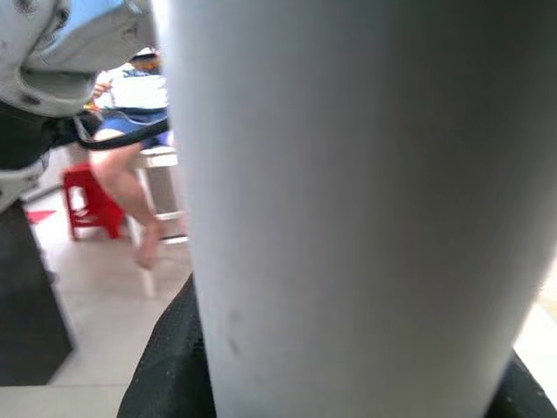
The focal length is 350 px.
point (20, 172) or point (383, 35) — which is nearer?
point (383, 35)

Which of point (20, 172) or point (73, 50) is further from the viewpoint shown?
point (20, 172)

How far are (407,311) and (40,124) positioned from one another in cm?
20.0

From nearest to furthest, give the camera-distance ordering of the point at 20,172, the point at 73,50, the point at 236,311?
the point at 236,311 < the point at 73,50 < the point at 20,172

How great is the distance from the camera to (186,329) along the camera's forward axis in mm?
70

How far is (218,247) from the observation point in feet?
0.188

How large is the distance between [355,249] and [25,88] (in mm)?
174

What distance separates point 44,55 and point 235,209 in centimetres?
14.4

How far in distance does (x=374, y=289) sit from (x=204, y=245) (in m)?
0.028

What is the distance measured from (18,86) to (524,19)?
0.615 ft

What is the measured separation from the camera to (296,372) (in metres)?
0.061

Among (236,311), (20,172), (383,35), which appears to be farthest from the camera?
(20,172)

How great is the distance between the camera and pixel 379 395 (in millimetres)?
61

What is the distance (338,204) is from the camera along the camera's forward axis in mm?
48

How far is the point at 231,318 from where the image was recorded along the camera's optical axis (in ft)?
0.201

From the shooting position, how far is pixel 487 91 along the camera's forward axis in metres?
0.041

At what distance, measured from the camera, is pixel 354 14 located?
39mm

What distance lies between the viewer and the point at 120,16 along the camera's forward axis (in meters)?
0.136

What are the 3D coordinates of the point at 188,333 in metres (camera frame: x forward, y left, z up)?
(0.070, 0.018, -0.025)

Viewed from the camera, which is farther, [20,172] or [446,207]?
[20,172]

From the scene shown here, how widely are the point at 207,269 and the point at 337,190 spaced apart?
0.092ft

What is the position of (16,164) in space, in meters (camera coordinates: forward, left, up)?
(0.197, 0.148, 0.025)

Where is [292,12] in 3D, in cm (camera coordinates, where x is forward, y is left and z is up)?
(4.0, -0.2, 2.3)
